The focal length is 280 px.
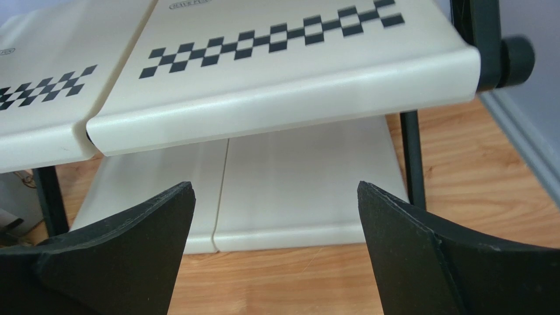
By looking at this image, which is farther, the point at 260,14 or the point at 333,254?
the point at 333,254

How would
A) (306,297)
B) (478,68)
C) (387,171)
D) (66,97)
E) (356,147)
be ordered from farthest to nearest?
(356,147), (387,171), (306,297), (66,97), (478,68)

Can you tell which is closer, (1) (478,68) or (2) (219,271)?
(1) (478,68)

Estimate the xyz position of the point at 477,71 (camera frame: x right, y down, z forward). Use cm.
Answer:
(10.0, -4.2, 13.8)

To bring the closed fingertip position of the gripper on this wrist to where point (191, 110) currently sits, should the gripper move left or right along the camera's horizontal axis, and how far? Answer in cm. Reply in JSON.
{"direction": "left", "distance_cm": 4.9}

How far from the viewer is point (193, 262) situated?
354 mm

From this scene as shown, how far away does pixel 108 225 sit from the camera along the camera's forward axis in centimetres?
8.9

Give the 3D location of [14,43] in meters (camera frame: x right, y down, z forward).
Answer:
(-0.279, -0.121, 0.299)

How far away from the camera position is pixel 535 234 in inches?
11.21

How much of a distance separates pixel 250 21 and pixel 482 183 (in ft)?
1.032

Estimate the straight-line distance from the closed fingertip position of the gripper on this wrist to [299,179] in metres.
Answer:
0.214

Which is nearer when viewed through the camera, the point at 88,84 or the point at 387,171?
the point at 88,84

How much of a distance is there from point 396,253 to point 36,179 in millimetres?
394

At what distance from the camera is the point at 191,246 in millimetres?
344

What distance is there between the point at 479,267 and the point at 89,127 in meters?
0.203

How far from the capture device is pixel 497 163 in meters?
0.336

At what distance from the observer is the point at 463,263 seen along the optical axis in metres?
0.062

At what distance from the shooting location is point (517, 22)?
0.397 metres

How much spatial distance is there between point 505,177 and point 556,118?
124 millimetres

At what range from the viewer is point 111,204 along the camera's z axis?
0.411 metres

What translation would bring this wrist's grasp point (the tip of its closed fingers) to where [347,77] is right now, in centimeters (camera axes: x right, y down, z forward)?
(3.9, -6.0, 0.1)

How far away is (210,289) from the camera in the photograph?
330 millimetres

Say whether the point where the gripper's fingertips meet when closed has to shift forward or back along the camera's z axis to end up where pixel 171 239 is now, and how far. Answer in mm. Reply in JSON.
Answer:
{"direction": "back", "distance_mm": 31}

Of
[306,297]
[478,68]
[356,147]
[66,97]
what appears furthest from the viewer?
[356,147]

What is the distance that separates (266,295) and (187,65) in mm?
251

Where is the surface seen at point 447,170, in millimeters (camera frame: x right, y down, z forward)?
(211, 18, 346)
